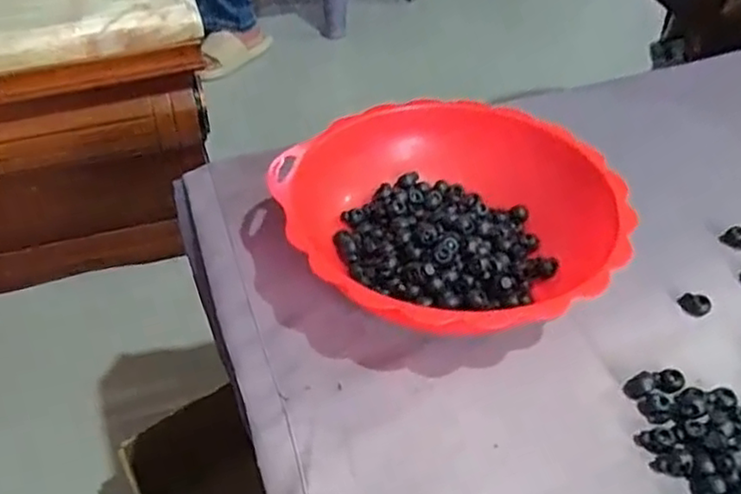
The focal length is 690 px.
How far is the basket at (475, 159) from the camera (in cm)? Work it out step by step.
Edge pixels: (284, 218), (637, 218)
Physical size ≈ 26.8 cm
Size in the image = 637 - 284 = 353 px
Distance = focal length × physical size / size in the image = 690 × 26.8 / 353 = 52.4 cm
